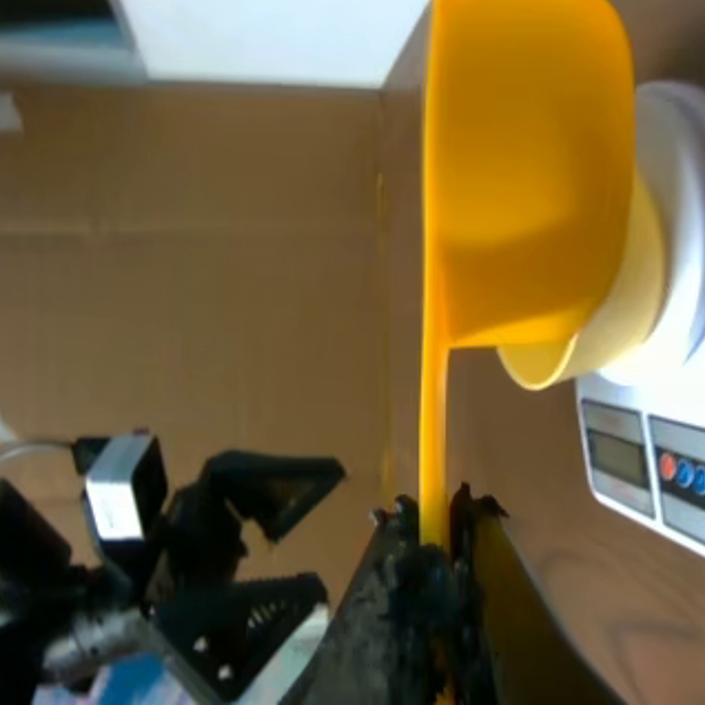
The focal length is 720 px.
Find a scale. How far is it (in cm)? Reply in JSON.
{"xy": [677, 404], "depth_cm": 32.8}
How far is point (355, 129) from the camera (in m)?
1.129
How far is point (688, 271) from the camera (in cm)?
29.6
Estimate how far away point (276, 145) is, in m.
1.098
